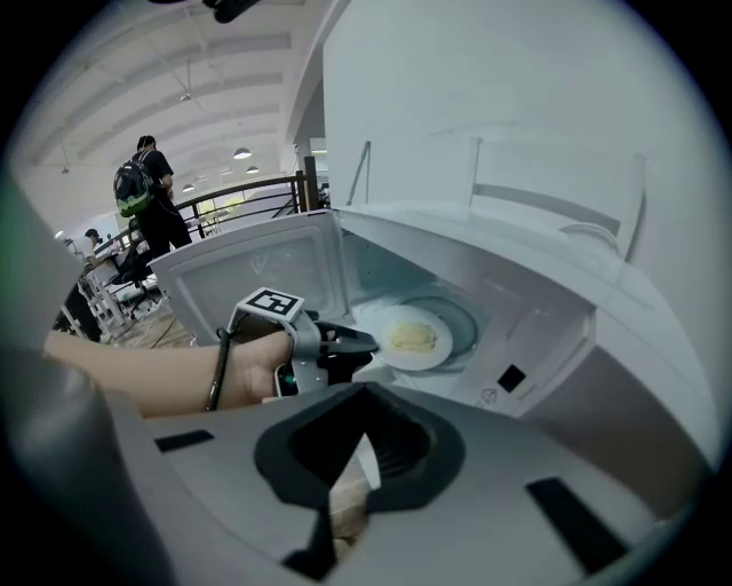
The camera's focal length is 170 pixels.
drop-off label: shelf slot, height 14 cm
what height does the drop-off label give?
14 cm
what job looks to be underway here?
Someone is using a hand-worn gripper to move a plate of food in or out of a microwave.
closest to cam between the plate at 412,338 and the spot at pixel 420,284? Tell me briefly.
Looks like the plate at 412,338.
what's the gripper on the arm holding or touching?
the edge of a white plate
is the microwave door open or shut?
The microwave door is open.
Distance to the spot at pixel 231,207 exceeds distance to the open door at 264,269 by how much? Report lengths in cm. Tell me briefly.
155.8 cm more distance.
